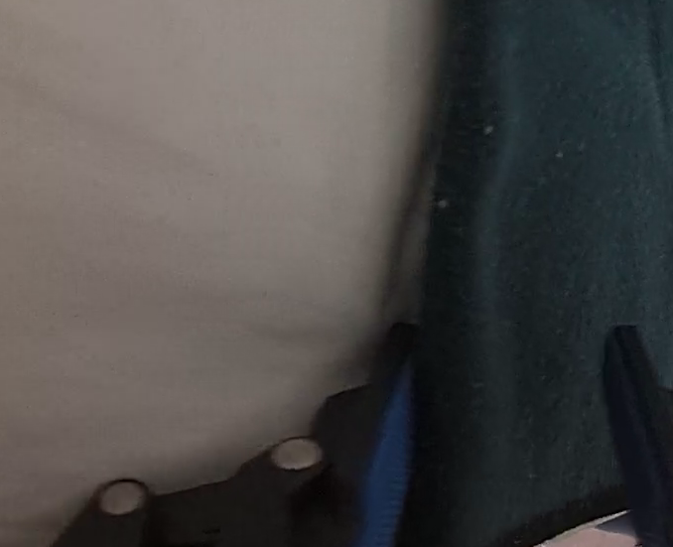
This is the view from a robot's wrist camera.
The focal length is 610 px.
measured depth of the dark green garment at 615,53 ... 0.161 m
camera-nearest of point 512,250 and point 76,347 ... point 76,347
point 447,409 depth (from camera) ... 0.119 m
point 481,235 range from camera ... 0.123 m
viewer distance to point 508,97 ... 0.131 m
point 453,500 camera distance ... 0.118 m
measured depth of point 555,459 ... 0.133 m
